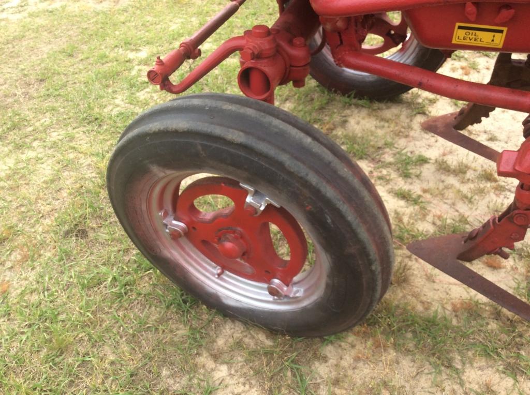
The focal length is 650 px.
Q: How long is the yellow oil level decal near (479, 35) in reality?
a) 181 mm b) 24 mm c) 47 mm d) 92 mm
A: d) 92 mm
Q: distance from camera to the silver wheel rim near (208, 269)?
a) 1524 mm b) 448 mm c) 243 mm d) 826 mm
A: a) 1524 mm
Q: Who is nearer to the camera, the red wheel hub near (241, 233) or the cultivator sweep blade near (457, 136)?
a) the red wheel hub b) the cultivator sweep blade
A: a) the red wheel hub
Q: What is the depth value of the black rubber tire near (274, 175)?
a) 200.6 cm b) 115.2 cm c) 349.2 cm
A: b) 115.2 cm
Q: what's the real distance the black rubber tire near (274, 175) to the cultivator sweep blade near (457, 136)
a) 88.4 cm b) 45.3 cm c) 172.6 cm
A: a) 88.4 cm
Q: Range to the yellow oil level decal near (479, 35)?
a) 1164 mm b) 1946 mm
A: a) 1164 mm
